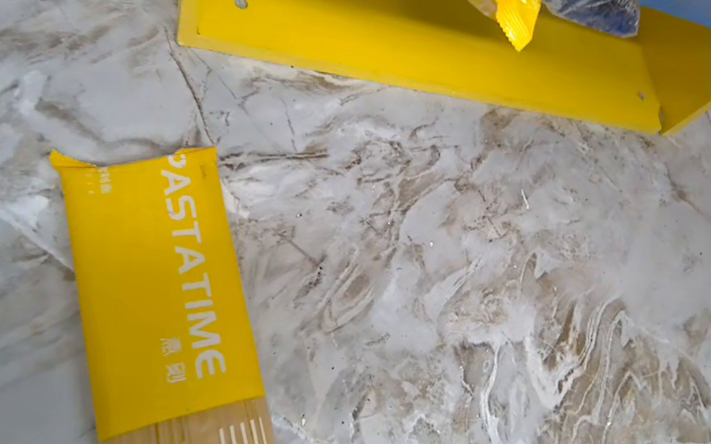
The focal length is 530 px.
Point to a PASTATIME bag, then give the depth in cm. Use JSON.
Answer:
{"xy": [167, 301], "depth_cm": 29.2}

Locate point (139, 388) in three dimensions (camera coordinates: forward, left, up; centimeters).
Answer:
(27.1, 10.6, -7.8)

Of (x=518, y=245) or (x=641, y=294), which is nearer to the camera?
(x=518, y=245)

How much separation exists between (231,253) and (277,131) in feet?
0.347

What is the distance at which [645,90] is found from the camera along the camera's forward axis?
571 mm

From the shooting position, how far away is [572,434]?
378mm

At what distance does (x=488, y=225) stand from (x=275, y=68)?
201mm

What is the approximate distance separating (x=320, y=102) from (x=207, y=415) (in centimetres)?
22.9

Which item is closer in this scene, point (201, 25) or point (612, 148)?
point (201, 25)

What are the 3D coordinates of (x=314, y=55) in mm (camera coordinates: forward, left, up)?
(416, 29, 117)

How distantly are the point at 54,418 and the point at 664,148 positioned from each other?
0.589 meters

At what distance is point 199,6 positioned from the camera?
363 millimetres

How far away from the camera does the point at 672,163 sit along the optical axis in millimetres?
559

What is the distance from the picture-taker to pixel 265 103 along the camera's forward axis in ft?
1.298

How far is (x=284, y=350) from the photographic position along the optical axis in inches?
12.92

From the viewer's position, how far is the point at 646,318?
453 mm

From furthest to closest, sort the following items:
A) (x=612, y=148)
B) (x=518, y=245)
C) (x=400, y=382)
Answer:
(x=612, y=148) → (x=518, y=245) → (x=400, y=382)

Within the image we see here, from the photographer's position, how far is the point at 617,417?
399 mm
